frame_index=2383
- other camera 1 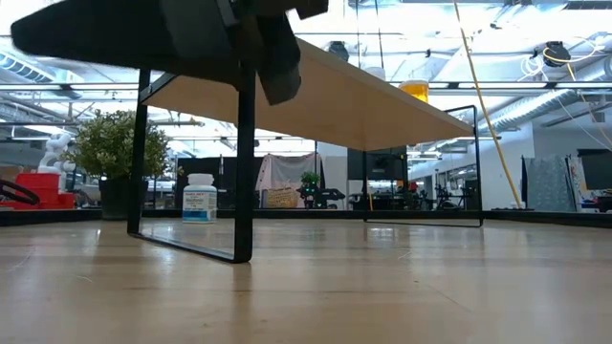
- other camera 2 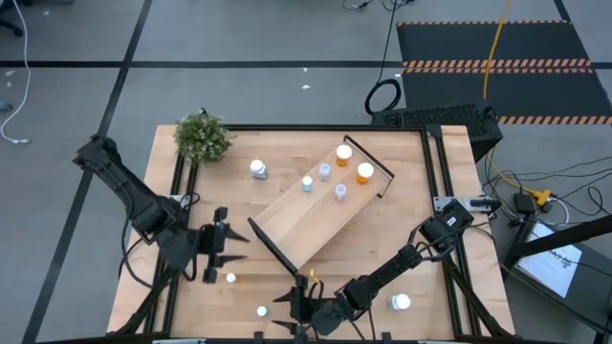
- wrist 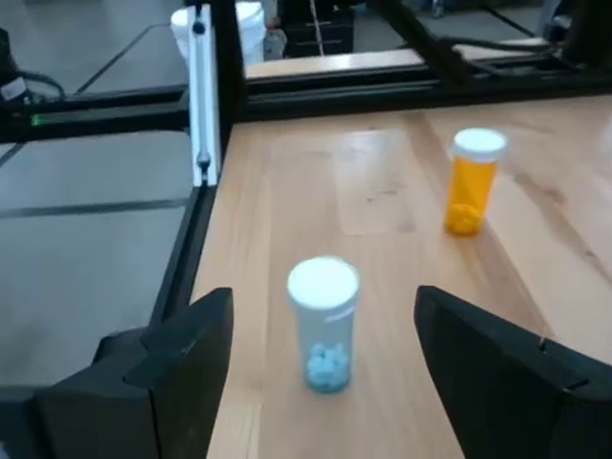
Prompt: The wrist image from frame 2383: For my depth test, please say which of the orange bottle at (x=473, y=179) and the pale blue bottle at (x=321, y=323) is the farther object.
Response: The orange bottle

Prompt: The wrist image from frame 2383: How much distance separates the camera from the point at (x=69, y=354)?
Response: 119.7 cm

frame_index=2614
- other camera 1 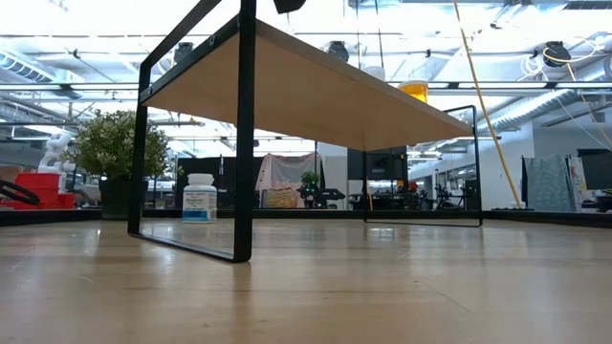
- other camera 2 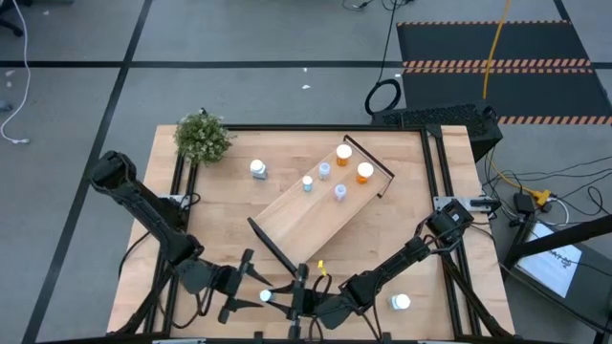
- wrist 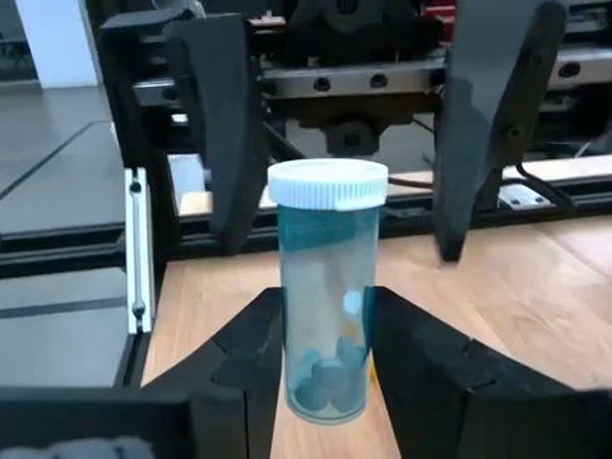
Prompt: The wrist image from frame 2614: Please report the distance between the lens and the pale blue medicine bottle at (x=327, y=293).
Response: 9.0 cm

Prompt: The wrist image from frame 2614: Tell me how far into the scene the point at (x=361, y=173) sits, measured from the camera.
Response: 8.4 cm

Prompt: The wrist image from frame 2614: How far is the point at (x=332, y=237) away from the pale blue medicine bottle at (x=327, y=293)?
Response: 1.3 cm

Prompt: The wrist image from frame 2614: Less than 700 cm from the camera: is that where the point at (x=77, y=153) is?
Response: Yes

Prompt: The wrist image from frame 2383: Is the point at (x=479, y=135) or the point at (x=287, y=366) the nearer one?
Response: The point at (x=287, y=366)

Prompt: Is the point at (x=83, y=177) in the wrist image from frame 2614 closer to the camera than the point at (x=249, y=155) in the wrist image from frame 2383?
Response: No

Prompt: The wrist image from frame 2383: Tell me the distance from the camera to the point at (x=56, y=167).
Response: 210.7 cm

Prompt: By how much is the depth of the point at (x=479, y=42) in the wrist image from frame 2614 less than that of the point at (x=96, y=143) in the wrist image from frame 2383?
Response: 219.1 cm

